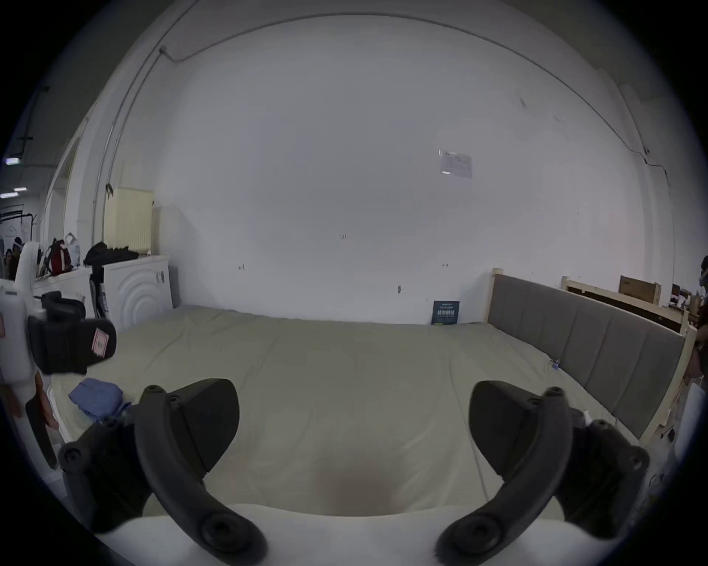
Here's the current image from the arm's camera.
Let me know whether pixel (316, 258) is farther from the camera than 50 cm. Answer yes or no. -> yes
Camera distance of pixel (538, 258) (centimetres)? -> 111.8 cm
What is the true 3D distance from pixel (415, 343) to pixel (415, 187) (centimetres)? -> 84.9 cm
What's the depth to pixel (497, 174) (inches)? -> 40.9 in
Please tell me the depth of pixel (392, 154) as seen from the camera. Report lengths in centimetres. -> 105.6 cm
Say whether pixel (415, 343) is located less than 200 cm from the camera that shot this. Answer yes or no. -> yes
